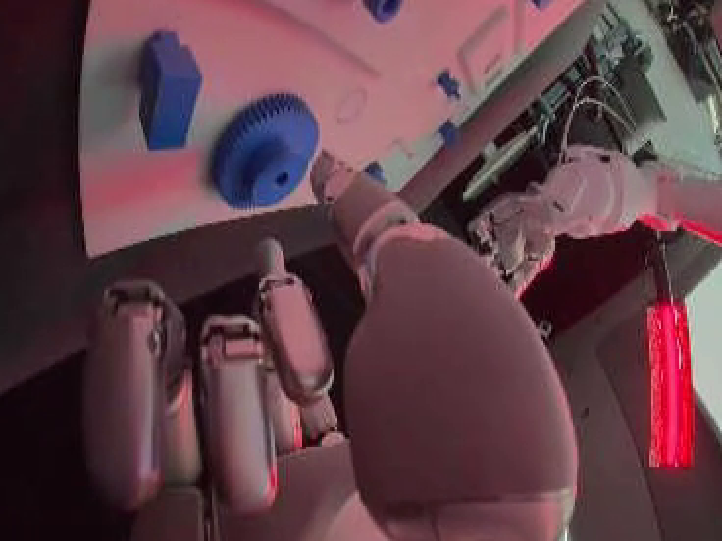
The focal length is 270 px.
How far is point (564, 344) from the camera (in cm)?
229.3
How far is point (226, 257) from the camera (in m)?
0.226
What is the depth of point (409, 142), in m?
0.268
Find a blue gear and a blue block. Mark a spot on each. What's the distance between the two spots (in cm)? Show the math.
Blue gear: at (263, 153), depth ≈ 11.7 cm
Blue block: at (171, 79), depth ≈ 5.3 cm
Gap in the image plane ≈ 1.0 cm
Depth gap = 11.7 - 5.3 = 6.4 cm
Straight-line distance = √(gap in the image plane² + depth gap²) = √(1.0² + 6.4²) = 6.5 cm
